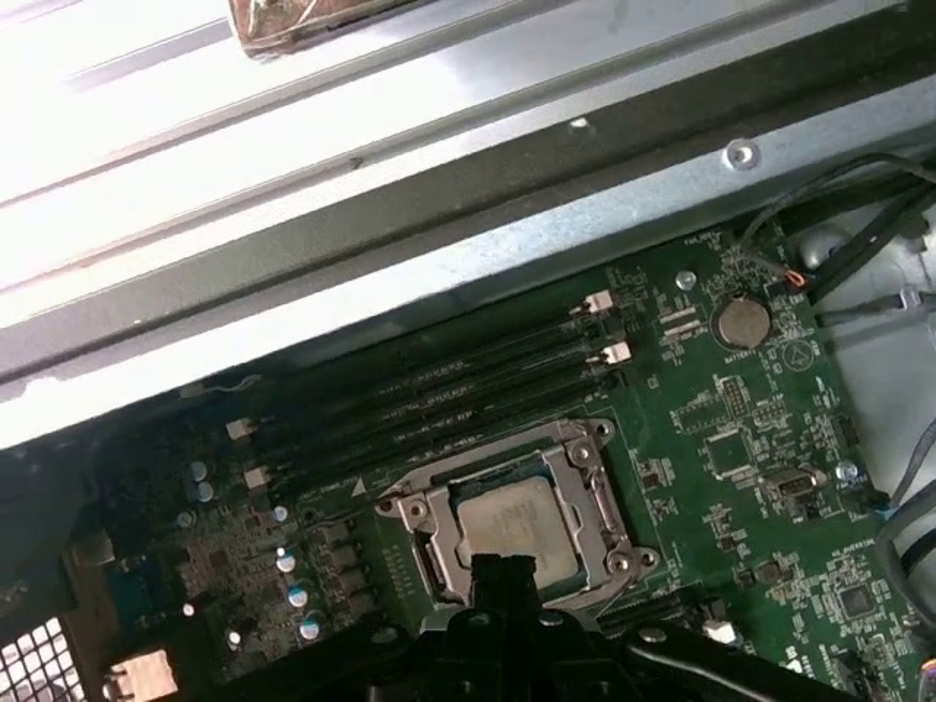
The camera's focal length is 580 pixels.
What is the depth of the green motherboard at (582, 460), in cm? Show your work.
Physical size ≈ 30.7 cm
Edges: (121, 449), (863, 467)
Apparent size = √((863 − 121)² + (467 − 449)²) = 742 px
Distance from the camera = focal length × physical size / apparent size = 580 × 30.7 / 742 = 24.0 cm
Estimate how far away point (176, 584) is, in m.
0.242
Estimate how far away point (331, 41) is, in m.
0.266
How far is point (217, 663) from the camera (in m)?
0.240
